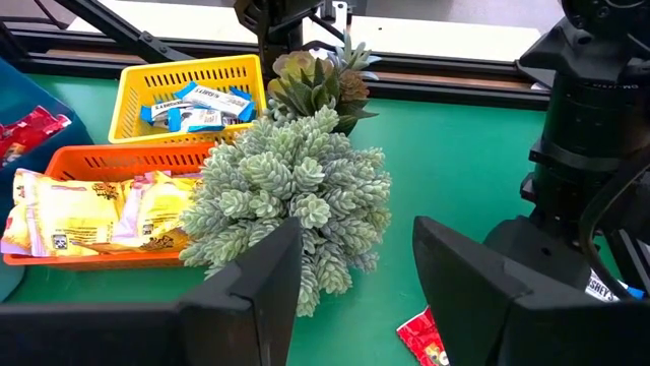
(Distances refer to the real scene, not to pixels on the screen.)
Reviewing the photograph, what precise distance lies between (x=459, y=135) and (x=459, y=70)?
0.11 meters

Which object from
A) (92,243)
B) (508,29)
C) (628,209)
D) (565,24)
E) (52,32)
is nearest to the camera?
(565,24)

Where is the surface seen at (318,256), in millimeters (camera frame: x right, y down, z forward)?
(-3, 48, 209)

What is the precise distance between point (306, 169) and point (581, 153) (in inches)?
6.80

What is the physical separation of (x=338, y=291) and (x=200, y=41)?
16.36 inches

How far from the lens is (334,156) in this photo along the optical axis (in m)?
0.23

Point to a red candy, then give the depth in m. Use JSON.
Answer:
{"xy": [427, 341], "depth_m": 0.270}

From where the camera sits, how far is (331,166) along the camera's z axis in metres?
0.22

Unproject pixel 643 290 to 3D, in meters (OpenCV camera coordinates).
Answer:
(0.289, 0.098, 0.295)

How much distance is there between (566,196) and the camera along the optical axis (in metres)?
0.23

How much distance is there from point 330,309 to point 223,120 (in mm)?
223

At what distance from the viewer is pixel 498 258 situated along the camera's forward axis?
7.4 centimetres

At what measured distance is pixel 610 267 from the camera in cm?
31.5

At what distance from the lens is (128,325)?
0.110 ft

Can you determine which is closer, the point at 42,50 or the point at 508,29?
the point at 42,50

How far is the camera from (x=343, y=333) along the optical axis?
27.7cm

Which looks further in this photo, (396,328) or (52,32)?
(52,32)

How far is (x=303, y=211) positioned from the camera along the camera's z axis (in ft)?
0.62
